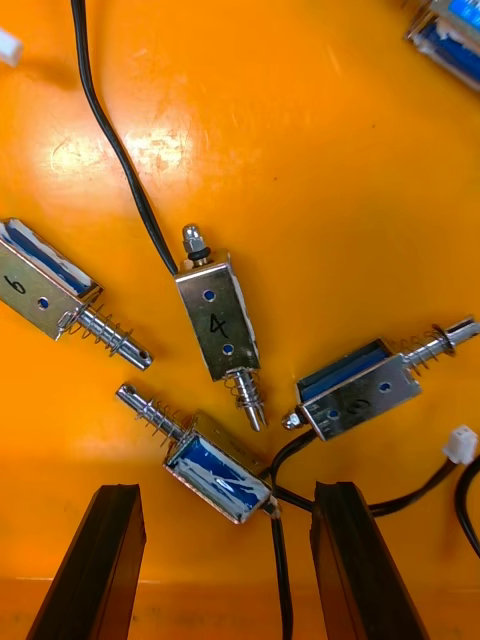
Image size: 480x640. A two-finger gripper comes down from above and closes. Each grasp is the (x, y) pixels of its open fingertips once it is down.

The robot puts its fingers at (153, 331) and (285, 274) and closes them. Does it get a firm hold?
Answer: Yes

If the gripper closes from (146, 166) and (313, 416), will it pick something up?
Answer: No

